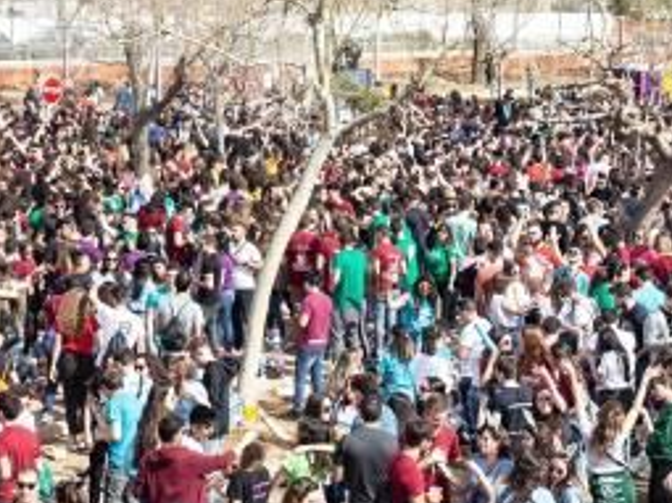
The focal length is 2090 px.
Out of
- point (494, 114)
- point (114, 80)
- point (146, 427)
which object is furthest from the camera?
point (114, 80)

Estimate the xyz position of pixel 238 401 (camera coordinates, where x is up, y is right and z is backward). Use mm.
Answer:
(-1140, -741, -15900)

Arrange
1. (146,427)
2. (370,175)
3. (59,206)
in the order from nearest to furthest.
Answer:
(146,427), (59,206), (370,175)

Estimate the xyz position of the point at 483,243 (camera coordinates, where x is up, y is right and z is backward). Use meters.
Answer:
(0.07, 1.34, -19.09)

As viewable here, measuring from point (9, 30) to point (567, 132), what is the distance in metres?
28.4

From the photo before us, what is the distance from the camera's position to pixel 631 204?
75.0 feet

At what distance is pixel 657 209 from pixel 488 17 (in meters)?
23.9

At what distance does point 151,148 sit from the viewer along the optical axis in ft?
102

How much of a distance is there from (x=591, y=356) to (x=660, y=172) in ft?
24.6

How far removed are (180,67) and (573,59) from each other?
111ft

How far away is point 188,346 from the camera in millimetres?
14066

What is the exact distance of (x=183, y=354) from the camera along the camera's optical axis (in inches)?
502

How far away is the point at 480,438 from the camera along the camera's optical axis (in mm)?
11636

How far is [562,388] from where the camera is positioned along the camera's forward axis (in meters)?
13.1

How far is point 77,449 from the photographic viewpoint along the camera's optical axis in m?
14.9

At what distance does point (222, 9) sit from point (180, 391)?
26.4 m

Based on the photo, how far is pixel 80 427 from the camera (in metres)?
15.0

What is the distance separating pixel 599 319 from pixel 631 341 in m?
0.86

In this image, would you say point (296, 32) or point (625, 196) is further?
point (296, 32)

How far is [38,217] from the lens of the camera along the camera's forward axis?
20.4 meters

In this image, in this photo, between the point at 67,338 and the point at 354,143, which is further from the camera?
the point at 354,143

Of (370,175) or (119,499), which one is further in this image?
(370,175)

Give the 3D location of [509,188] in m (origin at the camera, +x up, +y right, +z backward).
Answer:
(0.74, 2.04, -24.68)
